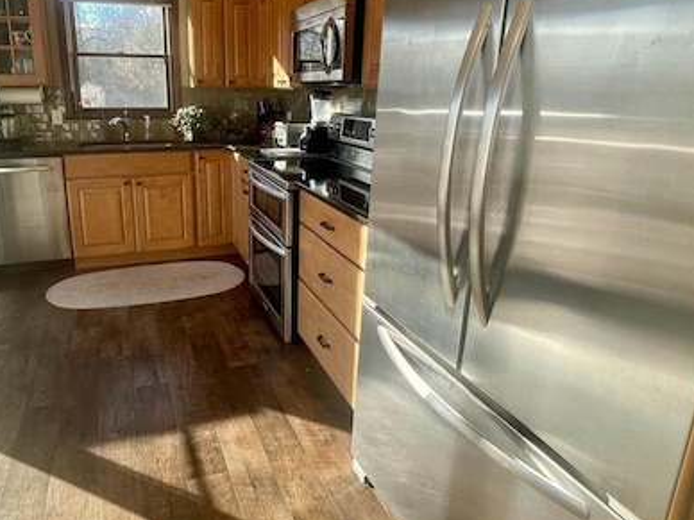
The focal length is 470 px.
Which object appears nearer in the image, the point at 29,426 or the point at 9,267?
the point at 29,426

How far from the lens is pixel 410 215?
1340 millimetres

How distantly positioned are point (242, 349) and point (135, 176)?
1726 mm

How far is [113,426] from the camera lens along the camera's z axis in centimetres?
195

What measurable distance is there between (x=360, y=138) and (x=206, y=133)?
195 centimetres

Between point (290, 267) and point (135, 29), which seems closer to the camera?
point (290, 267)

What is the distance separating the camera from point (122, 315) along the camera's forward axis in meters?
2.82

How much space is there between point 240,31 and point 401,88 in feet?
9.43

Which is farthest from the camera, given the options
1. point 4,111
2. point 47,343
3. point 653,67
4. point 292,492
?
point 4,111

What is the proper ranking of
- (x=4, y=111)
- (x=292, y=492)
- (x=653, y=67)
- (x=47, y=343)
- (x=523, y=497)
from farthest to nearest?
(x=4, y=111) > (x=47, y=343) > (x=292, y=492) > (x=523, y=497) > (x=653, y=67)

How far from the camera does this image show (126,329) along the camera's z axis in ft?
8.75

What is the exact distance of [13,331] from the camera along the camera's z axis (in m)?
2.53

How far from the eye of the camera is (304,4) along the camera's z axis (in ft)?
8.97

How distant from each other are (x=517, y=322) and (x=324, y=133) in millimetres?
2225

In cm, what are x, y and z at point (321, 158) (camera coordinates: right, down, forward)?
(-19, -68, 301)

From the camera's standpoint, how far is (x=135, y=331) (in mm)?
2658

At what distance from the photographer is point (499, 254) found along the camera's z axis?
41.8 inches

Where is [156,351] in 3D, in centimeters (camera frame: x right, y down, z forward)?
(-105, 49, 249)

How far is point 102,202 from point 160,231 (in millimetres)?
493

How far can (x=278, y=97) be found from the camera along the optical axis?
4.09 meters

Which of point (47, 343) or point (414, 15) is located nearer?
point (414, 15)

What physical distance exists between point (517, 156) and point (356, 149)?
1.77 meters

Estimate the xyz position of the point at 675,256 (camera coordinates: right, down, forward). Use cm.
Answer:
(49, -2, 80)
